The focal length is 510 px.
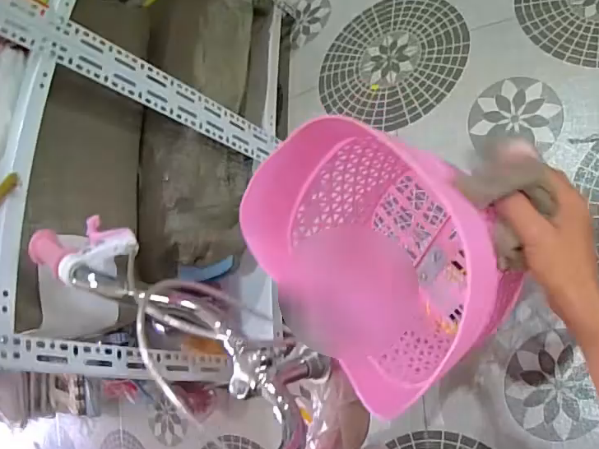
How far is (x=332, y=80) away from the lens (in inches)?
48.05

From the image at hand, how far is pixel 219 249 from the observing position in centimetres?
97.0

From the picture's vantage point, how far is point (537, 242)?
33.4 centimetres

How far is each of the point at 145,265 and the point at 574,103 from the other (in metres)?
0.859

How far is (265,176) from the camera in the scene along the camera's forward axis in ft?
1.568

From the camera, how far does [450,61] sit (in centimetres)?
103.2

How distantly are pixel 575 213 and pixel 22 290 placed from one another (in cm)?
80.9

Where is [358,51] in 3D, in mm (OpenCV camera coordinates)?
(131, -429, 1198)

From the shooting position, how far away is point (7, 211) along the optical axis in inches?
24.06

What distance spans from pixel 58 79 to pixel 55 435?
140.0 centimetres

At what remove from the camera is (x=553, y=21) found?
898 mm

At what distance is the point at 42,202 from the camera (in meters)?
0.876

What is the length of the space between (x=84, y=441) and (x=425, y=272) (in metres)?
1.528

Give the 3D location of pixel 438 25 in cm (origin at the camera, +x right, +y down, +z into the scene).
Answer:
(30.1, -46.4, 107.0)

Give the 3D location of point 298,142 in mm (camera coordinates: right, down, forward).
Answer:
(-2, -73, 449)

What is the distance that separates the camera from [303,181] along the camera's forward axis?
0.496 meters
